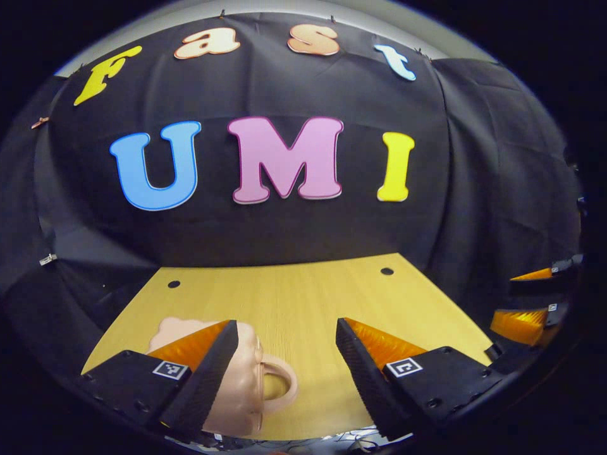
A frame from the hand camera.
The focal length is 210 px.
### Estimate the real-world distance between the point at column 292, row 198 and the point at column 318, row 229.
Roughly 138 mm in a straight line.

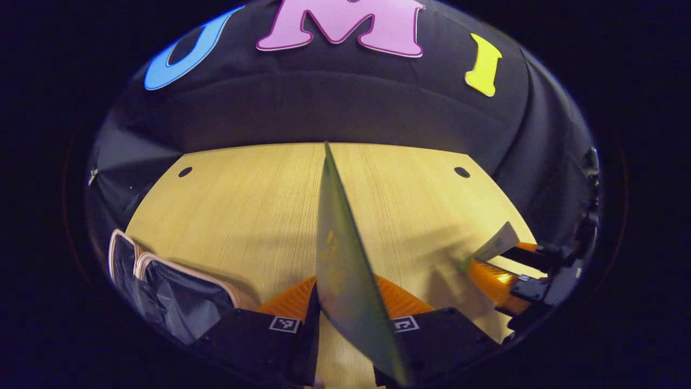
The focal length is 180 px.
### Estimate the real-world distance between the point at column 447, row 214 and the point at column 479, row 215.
Roughly 119 mm in a straight line.

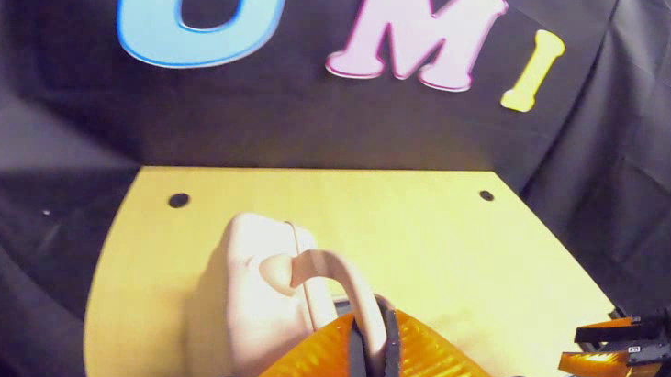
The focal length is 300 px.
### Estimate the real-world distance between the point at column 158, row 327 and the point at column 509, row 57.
Roughly 877 mm in a straight line.

